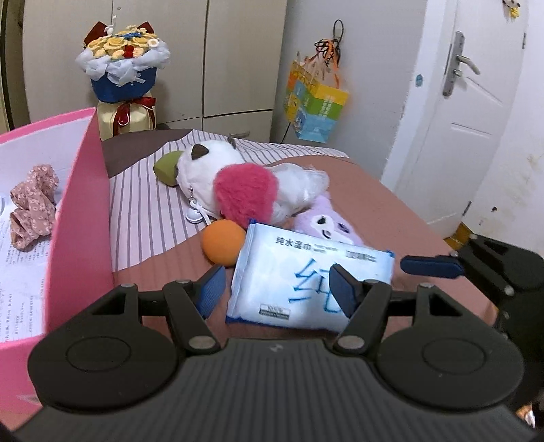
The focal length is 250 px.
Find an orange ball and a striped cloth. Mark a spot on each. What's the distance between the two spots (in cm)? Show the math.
Orange ball: pixel (222, 240), depth ≈ 20.3 cm
Striped cloth: pixel (145, 210), depth ≈ 26.4 cm
Gap across the image ≈ 10.8 cm
Depth gap = 26.4 − 20.3 = 6.1 cm
Straight-line distance = √(gap across the image² + depth gap²) = √(10.8² + 6.1²) = 12.4 cm
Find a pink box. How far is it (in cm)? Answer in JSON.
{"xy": [79, 217], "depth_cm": 12.5}
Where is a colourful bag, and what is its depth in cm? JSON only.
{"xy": [313, 105], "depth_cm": 70.6}
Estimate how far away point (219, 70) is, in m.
0.876
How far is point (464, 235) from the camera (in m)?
1.275
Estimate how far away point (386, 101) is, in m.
0.610
